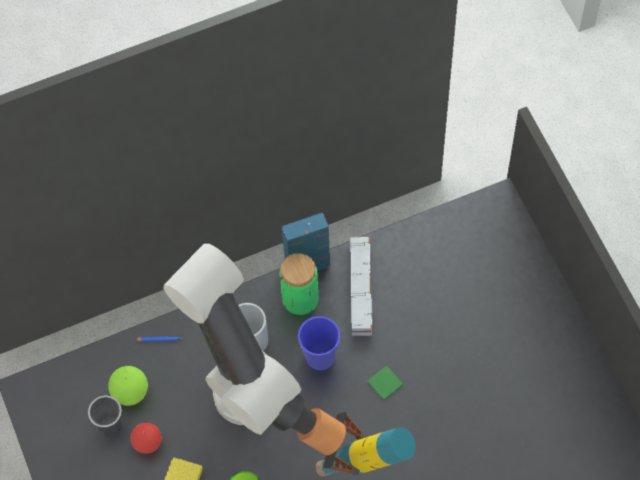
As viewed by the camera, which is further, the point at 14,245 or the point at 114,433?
the point at 14,245

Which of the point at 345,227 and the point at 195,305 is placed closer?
the point at 195,305

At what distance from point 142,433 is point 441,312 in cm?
66.3

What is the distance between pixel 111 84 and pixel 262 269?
1.021 meters

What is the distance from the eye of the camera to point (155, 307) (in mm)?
4099

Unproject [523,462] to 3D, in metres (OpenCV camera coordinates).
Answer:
(0.403, 0.441, 3.275)

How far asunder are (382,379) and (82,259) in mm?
845

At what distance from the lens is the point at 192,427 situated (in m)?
3.323

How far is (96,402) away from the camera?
10.720ft

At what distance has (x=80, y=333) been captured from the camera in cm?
407.4

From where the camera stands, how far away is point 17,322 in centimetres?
394.5

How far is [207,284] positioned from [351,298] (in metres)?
0.569

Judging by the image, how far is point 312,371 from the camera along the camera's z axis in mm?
3368

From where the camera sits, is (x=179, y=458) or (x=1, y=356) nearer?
(x=179, y=458)

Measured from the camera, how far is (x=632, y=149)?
13.969 ft

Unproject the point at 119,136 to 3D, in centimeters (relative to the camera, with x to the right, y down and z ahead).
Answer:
(-41.3, -21.3, 340.5)

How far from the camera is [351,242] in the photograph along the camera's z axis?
3.447 metres
